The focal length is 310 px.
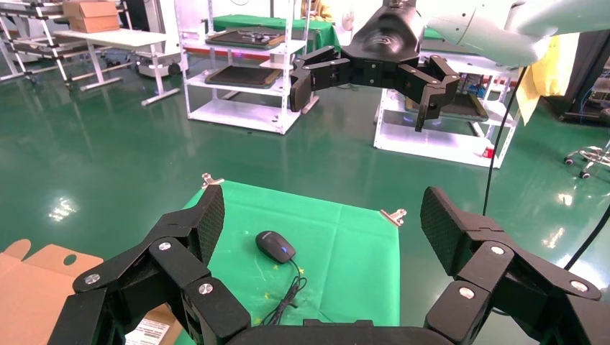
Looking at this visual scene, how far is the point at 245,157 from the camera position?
2.298 metres

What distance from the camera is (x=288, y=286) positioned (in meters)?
0.673

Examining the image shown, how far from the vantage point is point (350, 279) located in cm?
69.6

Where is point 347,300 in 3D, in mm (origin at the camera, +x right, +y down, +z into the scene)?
(88, 260, 651)

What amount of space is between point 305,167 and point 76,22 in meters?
2.750

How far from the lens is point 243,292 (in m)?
0.654

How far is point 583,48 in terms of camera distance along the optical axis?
9.566 ft

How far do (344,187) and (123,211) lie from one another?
1.316 meters

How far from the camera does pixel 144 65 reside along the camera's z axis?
12.222 feet

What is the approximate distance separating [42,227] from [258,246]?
1.532 meters

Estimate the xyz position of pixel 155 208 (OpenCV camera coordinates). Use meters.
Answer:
(-0.861, 0.186, 1.782)

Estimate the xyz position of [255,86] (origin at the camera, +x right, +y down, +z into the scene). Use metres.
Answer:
(-0.388, -0.687, 2.392)

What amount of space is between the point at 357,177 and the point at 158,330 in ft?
5.701

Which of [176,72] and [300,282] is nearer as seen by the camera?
[300,282]

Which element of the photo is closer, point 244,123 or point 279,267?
point 279,267

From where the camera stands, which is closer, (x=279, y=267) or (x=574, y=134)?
(x=279, y=267)

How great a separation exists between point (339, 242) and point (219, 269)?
0.972 feet

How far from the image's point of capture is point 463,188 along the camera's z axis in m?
2.107

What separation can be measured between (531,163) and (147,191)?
274.8 centimetres

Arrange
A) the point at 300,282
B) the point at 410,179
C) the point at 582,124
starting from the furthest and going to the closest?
the point at 582,124 > the point at 410,179 > the point at 300,282

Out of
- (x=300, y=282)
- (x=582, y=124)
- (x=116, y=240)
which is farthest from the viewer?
(x=582, y=124)

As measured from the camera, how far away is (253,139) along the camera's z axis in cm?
255.2

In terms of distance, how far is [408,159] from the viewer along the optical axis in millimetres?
2396
